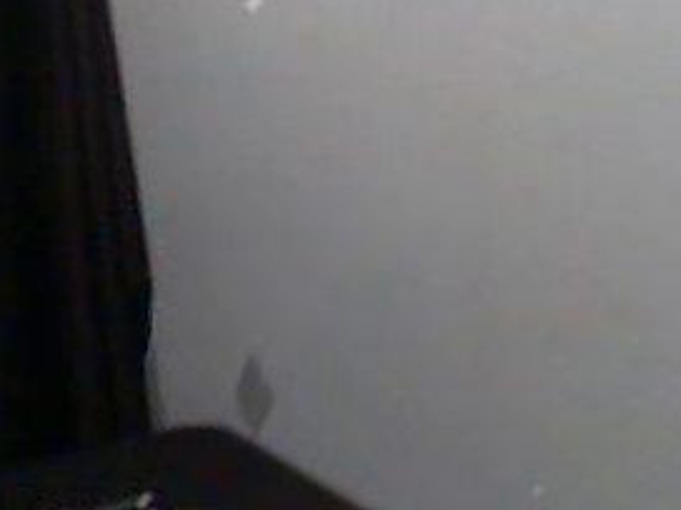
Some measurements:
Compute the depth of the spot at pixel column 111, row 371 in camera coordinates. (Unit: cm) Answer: It's about 99.9 centimetres away.
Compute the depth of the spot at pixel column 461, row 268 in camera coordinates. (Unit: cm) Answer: It's about 59.7 centimetres away.
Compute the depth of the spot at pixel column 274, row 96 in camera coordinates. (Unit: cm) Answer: It's about 73.8 centimetres away.
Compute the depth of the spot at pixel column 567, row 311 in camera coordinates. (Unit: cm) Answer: It's about 53.3 centimetres away.
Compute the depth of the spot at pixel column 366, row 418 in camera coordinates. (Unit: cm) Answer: It's about 70.9 centimetres away.
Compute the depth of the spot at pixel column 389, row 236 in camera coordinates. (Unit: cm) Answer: It's about 65.1 centimetres away.
